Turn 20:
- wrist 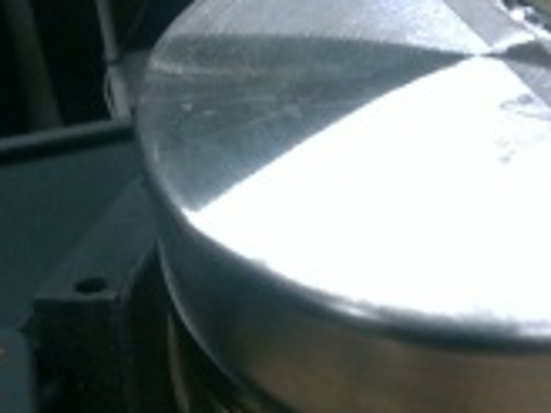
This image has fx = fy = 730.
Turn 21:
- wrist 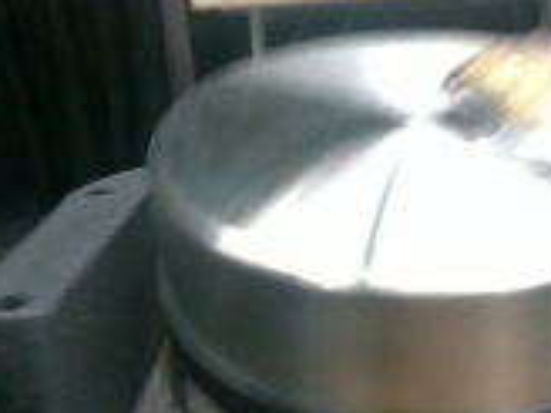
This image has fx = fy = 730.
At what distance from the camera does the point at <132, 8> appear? Roughly 1.894 metres
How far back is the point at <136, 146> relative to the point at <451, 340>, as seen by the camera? Roughly 2.011 metres
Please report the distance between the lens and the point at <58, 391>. Roughly 0.078 metres
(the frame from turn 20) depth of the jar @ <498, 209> Roughly 0.057 metres
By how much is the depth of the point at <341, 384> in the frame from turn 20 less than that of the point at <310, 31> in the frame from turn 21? 1.811 metres
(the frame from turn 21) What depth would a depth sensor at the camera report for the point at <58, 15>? Roughly 1.882 metres
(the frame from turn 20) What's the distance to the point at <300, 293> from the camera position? Roughly 0.055 metres
